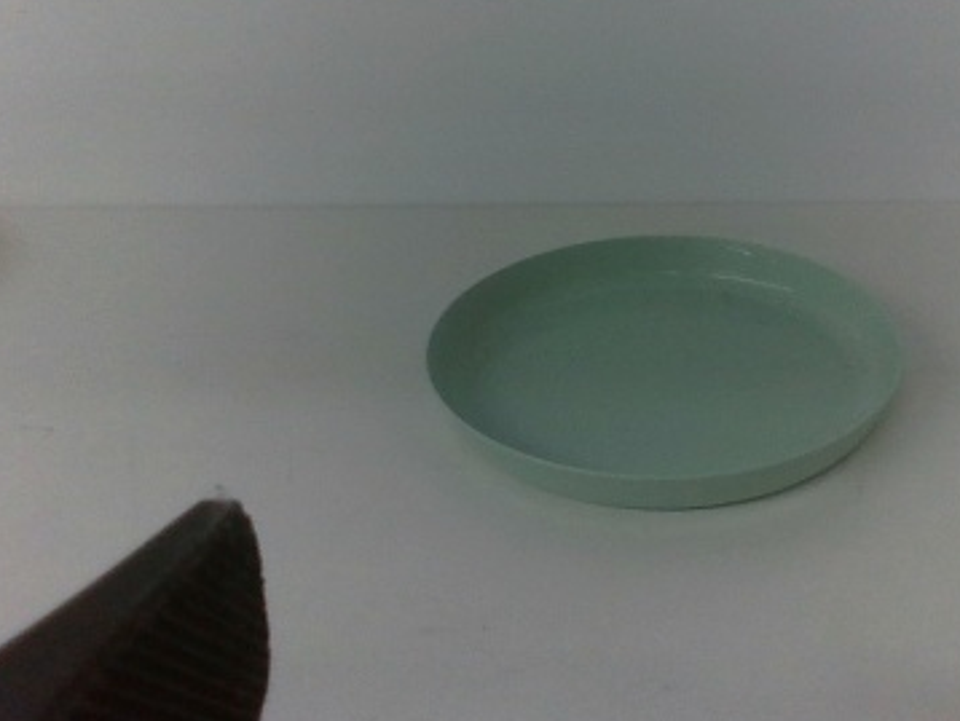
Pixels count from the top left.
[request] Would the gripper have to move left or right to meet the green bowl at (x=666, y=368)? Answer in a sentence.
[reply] To center on the green bowl at (x=666, y=368), the arm must translate right.
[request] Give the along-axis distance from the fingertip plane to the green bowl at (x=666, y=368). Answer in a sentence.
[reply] The along-axis distance from the fingertips to the green bowl at (x=666, y=368) works out to 35.2 centimetres.
